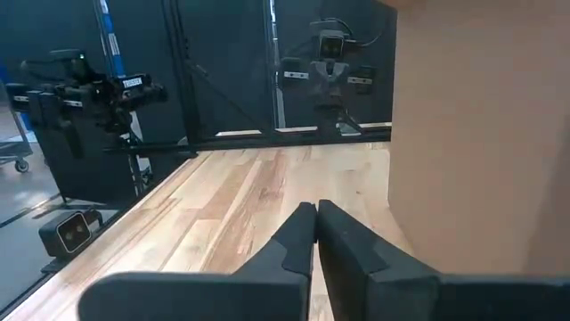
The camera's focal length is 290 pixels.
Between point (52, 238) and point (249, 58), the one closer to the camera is point (52, 238).
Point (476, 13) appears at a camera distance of 18.9 centimeters.
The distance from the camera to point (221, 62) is 74.6 centimeters.
